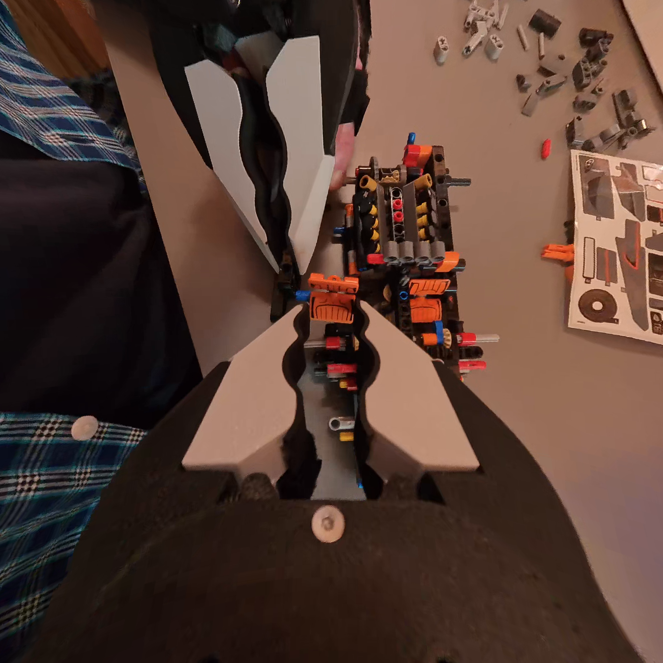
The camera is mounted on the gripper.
farther from camera (the lego model at pixel 405,244 vs the sticker sheet at pixel 620,247): The sticker sheet.
line length the spot at 424,632 to the small red pin at pixel 545,148: 30.4 centimeters.
the spot at 87,323 / the lego model at pixel 405,244 distance: 16.4 centimeters.
the small red pin at pixel 545,148 z distance from camera: 22.0 centimeters.
more distant: the spot at 101,79 or the spot at 201,318: The spot at 101,79.
viewer distance to the spot at 87,323: 13.8 centimeters.
